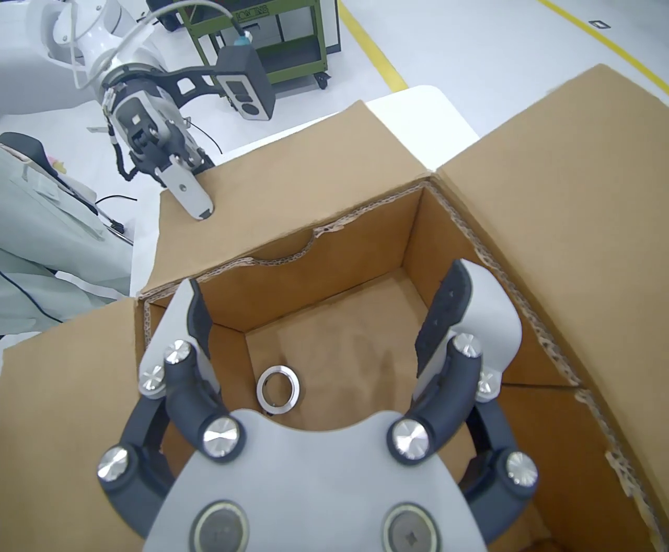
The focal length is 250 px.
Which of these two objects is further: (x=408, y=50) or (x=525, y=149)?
(x=408, y=50)

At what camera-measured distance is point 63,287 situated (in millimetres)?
537

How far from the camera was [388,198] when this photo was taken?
180 millimetres

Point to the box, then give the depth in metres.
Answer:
(522, 172), 0.133 metres

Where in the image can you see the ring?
(280, 385)

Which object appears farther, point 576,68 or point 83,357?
point 576,68

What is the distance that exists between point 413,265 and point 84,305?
75.1cm

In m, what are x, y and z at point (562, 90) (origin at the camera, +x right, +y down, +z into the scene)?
(0.143, -0.104, 0.131)

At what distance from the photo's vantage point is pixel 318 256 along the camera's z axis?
8.36 inches

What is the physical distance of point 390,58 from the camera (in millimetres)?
1433

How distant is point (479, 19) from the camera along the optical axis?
1476 mm

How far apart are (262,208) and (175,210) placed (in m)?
0.08

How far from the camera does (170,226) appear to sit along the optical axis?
20.5 centimetres

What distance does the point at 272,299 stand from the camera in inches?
10.04

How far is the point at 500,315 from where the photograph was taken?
7.8 cm

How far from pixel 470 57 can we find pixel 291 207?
1849mm

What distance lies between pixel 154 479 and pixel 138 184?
1.66 metres

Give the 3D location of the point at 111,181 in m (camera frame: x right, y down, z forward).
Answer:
(-1.214, -0.465, 1.349)

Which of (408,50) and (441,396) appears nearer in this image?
(441,396)
